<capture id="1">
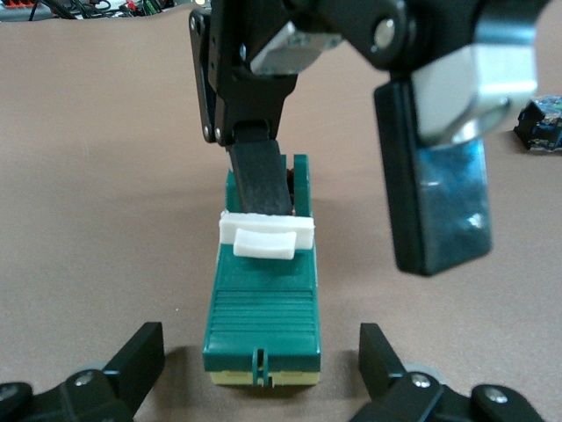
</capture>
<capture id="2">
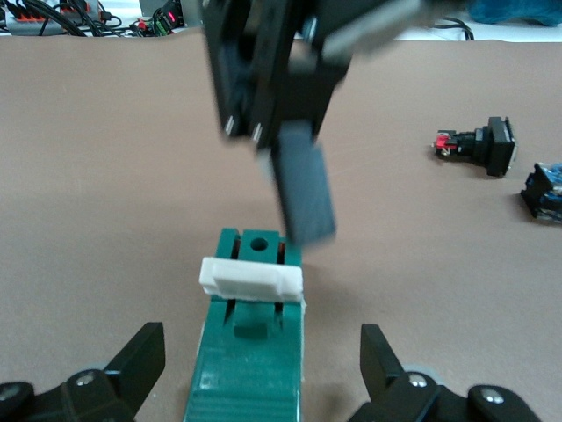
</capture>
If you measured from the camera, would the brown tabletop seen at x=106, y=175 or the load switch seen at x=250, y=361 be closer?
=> the load switch
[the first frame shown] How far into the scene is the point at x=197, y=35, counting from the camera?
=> around 0.148 meters
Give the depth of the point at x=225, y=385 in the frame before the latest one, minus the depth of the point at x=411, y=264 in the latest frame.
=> -0.077 meters
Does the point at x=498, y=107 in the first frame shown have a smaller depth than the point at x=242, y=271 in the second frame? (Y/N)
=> Y
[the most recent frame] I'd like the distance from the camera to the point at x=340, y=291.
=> around 0.203 meters
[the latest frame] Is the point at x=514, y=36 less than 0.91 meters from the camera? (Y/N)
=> Y
